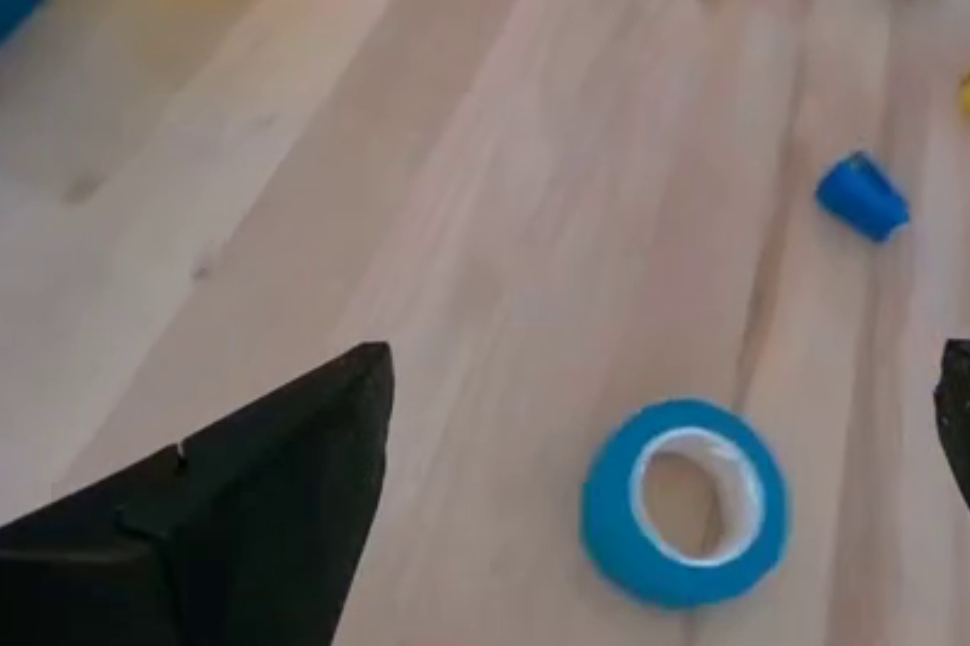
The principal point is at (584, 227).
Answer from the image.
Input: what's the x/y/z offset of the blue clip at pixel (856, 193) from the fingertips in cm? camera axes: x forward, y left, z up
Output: 23.0, -10.7, 3.4
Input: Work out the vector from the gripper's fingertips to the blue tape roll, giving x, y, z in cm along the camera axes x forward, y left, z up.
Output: 14.2, -2.3, -4.4
